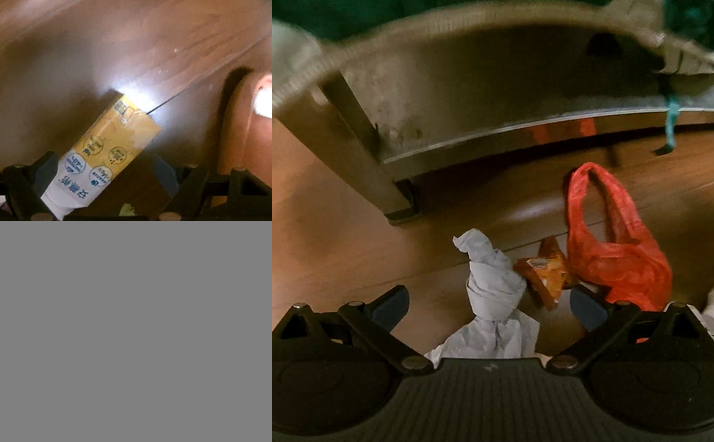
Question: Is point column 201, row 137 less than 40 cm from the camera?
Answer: Yep.

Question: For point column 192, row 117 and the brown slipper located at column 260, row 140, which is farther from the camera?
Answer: Point column 192, row 117.

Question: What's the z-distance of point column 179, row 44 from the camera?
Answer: 22.2 cm.

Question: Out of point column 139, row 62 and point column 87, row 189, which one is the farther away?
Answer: Point column 139, row 62.

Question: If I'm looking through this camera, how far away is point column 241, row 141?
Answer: 20.1 cm.

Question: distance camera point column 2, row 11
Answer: 18.2 cm.

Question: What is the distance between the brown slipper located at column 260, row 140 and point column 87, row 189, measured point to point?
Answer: 17.3 cm.

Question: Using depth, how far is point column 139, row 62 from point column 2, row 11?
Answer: 15.8 cm.

